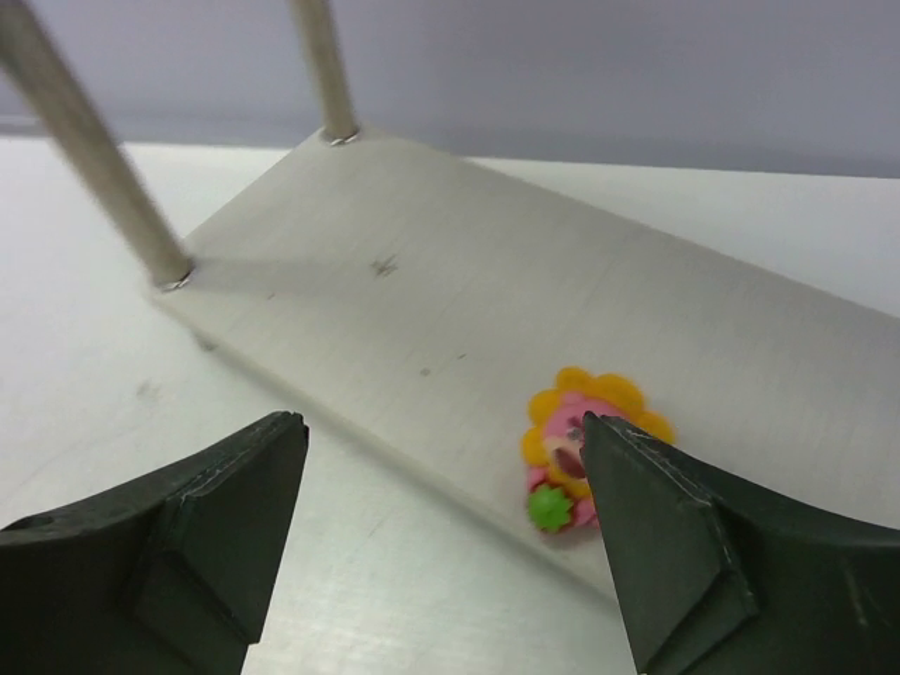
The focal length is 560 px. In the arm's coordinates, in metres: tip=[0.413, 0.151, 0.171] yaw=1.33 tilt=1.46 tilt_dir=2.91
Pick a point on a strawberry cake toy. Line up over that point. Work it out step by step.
Strawberry cake toy: pixel (560, 502)
Spot straight below the gripper: (464, 553)
Gap right in the picture: about 0.042 m
Gap up in the picture: about -0.002 m
Picture right, in the arm's axes = (cos(yaw), sin(yaw)) = (cos(1.33), sin(1.33)) = (0.238, 0.971)
Picture up, in the arm's axes = (-sin(yaw), cos(yaw)) = (-0.971, 0.238)
Move = gap right * picture right + gap up * picture up = 0.042 * (0.238, 0.971) + (-0.002) * (-0.971, 0.238) = (0.012, 0.040) m
New position = tip + move = (0.413, 0.151) + (0.012, 0.040) = (0.425, 0.191) m
Distance to move = sqrt(0.012^2 + 0.040^2) = 0.042 m
Lined up before the move (within 0.02 m)? 0.042 >= 0.02, so no
